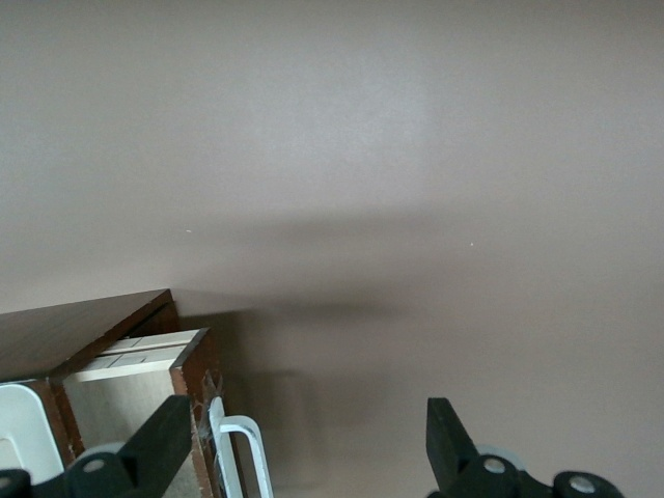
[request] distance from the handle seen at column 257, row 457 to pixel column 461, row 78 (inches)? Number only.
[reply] 16.9
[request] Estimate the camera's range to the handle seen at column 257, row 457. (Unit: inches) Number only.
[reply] 14.0
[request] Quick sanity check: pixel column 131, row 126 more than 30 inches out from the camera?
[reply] nope
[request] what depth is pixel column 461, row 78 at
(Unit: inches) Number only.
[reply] 17.0
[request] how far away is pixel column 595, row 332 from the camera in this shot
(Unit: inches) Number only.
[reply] 19.6
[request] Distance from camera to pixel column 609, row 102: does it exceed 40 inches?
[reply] nope
